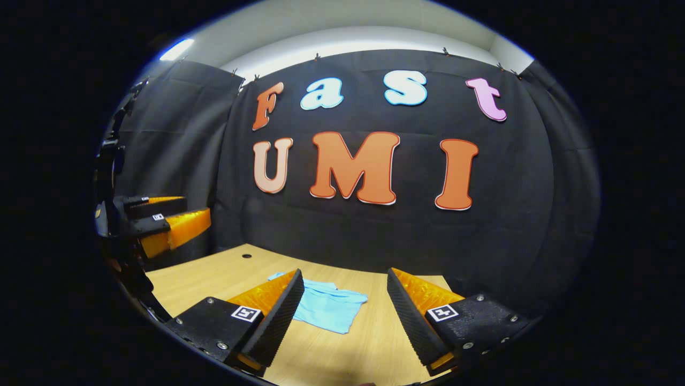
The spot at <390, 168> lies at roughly 60 centimeters from the camera.
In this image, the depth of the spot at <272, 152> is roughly 75 centimeters.
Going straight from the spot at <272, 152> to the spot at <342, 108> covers 40 centimeters.
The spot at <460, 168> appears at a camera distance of 52 centimeters.
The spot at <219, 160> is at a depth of 87 centimeters.
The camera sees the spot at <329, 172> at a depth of 67 centimeters.
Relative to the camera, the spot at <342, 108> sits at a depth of 63 centimeters.
